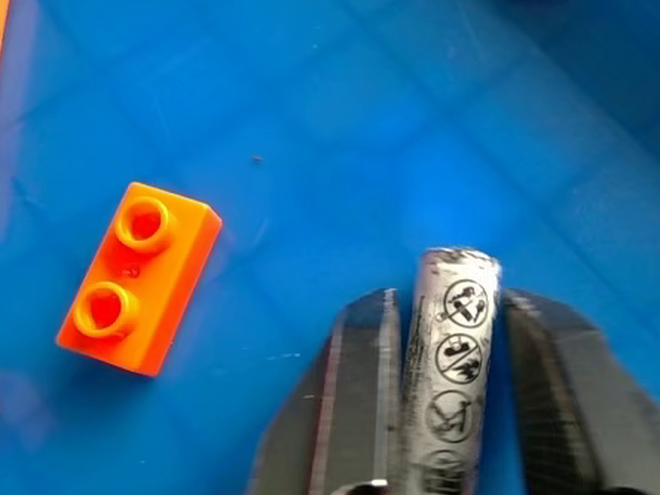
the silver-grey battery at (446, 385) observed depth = 87 mm
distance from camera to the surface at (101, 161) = 122 mm
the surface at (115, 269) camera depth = 104 mm
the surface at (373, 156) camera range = 115 mm
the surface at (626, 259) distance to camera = 101 mm
